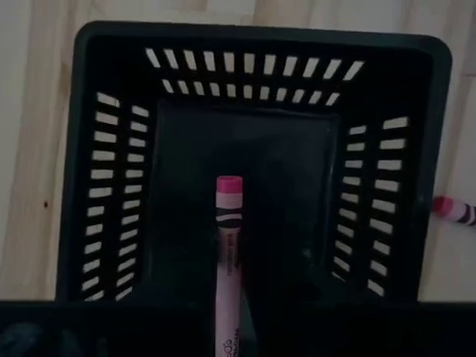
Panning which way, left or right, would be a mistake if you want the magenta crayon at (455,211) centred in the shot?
left
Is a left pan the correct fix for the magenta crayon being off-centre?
no
